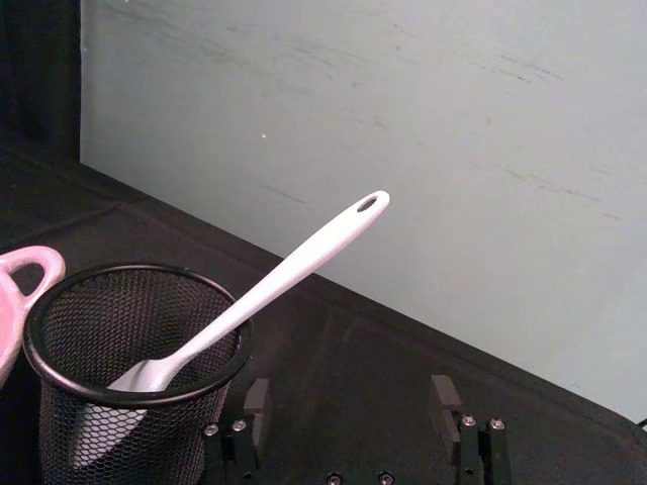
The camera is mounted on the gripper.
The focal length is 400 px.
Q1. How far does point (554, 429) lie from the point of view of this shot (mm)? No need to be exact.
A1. 347 mm

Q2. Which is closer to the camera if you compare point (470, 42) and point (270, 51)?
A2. point (470, 42)

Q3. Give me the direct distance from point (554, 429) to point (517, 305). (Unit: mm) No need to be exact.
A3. 402 mm

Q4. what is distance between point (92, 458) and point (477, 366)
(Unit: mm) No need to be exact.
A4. 338 mm

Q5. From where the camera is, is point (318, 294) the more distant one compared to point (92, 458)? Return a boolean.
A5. true

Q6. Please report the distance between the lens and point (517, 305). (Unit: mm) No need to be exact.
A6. 717 mm

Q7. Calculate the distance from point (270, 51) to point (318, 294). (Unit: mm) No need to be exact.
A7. 479 mm

